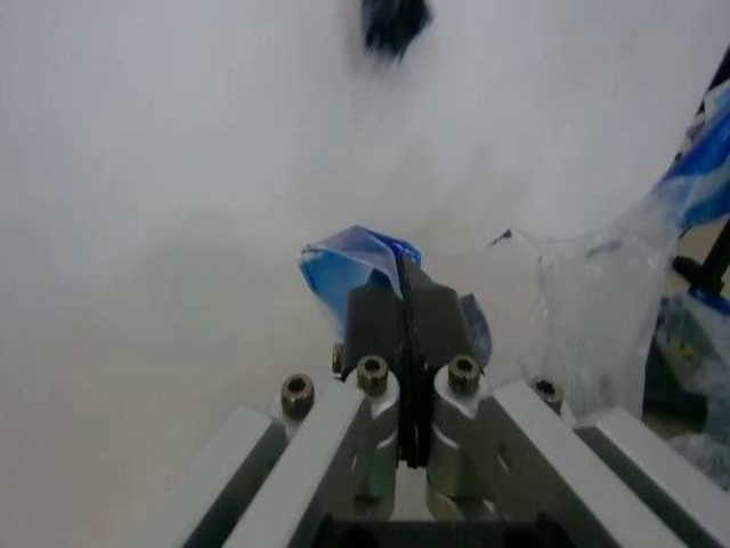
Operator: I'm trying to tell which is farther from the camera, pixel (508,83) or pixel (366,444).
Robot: My answer is pixel (508,83).
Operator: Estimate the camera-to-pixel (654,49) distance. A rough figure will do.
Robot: It's roughly 429 millimeters from the lens.
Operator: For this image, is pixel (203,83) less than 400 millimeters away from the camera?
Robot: yes
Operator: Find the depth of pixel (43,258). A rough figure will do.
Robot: It's about 291 millimeters away.
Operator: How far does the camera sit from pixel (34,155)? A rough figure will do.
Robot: 263 millimeters or so.
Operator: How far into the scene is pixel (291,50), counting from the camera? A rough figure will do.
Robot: 294 millimeters or so.
